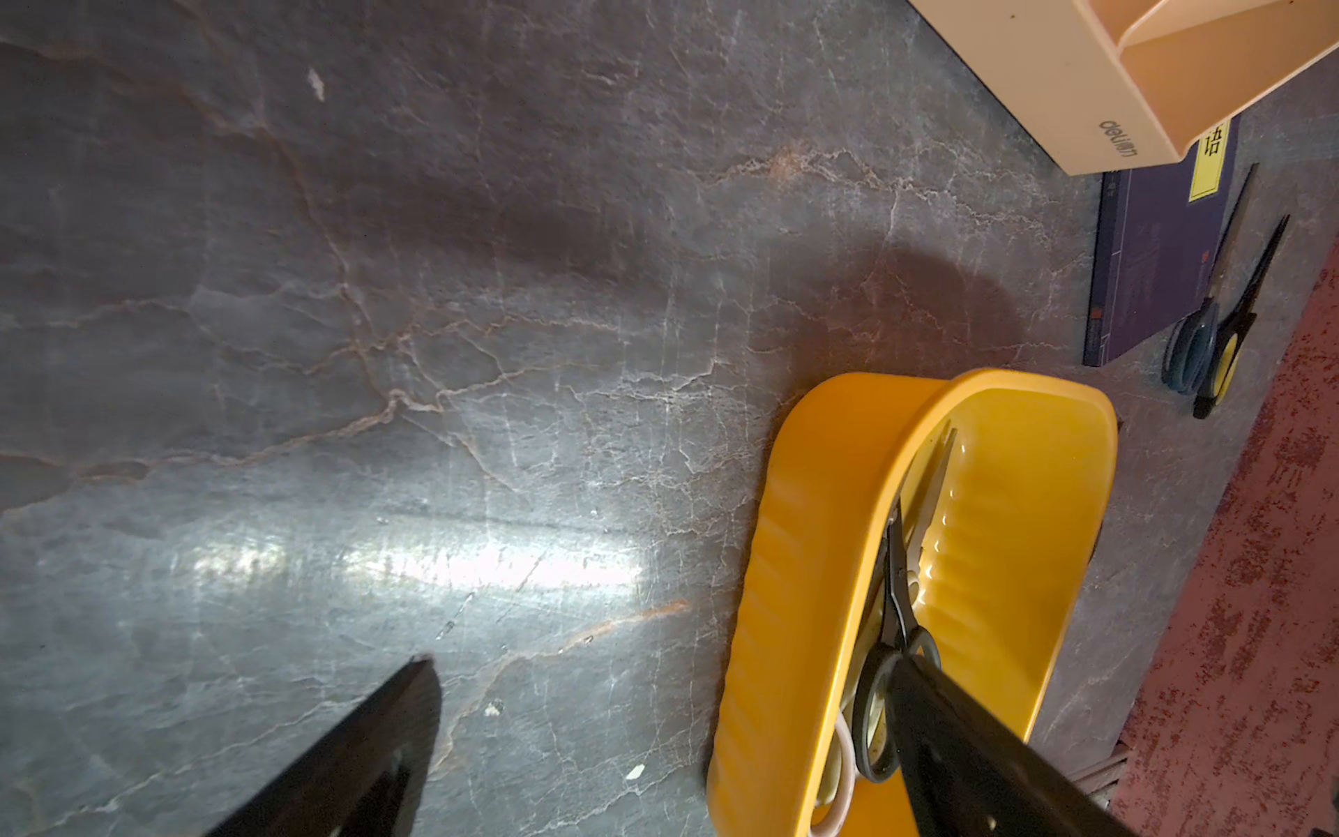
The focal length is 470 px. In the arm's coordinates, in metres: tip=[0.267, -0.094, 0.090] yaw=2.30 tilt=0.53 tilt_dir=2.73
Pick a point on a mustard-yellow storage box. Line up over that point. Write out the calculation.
Mustard-yellow storage box: at (797, 579)
Spot straight below the gripper: (557, 515)
Gap right in the image ~ 0.074 m
Gap up in the image ~ -0.023 m
Image right, in the arm's axes = (cos(yaw), sin(yaw)) = (cos(2.30), sin(2.30)) = (-0.666, 0.746)
Image up, in the arm's axes = (-sin(yaw), cos(yaw)) = (-0.746, -0.666)
Move = gap right * image right + gap up * image up = 0.074 * (-0.666, 0.746) + (-0.023) * (-0.746, -0.666) = (-0.032, 0.071) m
New position = tip + move = (0.267, -0.094) + (-0.032, 0.071) = (0.235, -0.023) m
Length of the move = sqrt((-0.032)**2 + 0.071**2) = 0.078 m
Already lined up (within 0.02 m)? 0.078 >= 0.02, so no
